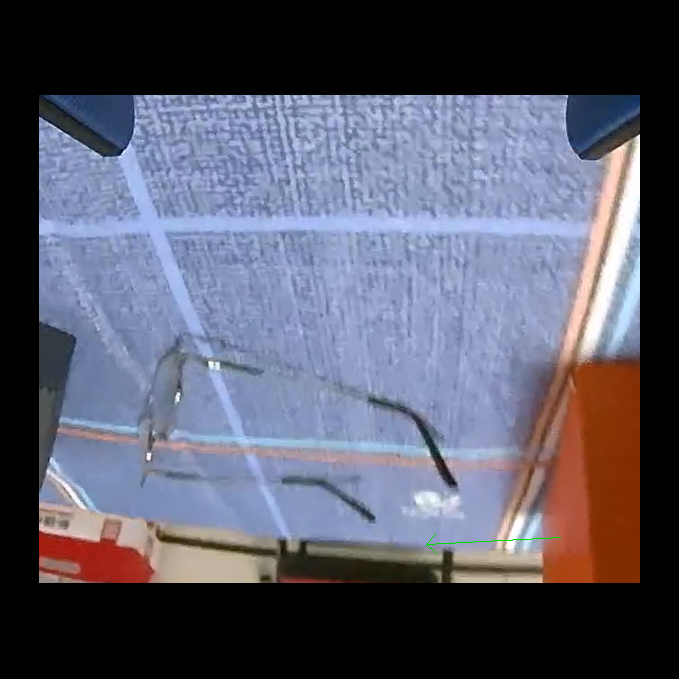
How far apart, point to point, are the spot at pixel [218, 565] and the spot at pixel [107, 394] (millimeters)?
1227
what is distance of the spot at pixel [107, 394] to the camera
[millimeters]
328
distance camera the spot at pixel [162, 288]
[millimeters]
251
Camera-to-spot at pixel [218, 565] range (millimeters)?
1445
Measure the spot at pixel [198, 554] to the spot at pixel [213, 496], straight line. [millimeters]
1141
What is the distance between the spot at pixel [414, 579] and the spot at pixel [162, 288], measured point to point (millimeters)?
934
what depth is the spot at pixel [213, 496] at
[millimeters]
417
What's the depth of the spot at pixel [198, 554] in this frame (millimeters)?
1461
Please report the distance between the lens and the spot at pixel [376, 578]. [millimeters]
1067
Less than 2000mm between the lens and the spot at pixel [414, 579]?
Yes.
